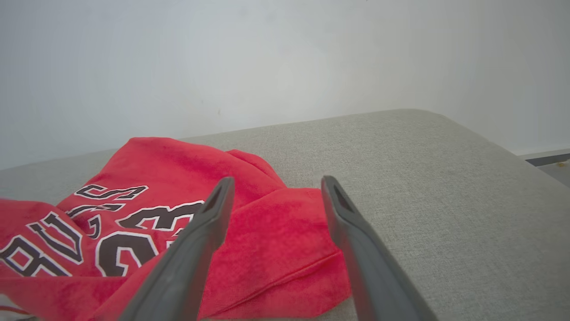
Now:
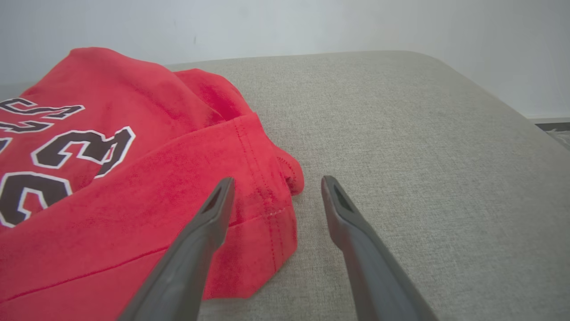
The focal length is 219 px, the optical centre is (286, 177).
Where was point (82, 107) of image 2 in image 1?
[146, 187]
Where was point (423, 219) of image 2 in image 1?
[452, 280]
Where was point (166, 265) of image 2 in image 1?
on the gripper
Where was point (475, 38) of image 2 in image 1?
[471, 88]
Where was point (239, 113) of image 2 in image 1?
[275, 188]
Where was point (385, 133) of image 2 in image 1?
[403, 195]
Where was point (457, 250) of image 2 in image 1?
[487, 309]
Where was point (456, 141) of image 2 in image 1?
[470, 199]
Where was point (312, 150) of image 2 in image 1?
hidden
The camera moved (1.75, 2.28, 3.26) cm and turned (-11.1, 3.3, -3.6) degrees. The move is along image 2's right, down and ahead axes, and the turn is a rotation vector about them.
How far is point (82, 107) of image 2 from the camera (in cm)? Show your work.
In image 1: (146, 187)
Lens distortion: too large to triangulate
Depth by eye ~ 19.4 cm
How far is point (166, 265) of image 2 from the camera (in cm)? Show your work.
In image 1: it moves with the camera, so can't triangulate
Depth by eye ~ 6.5 cm
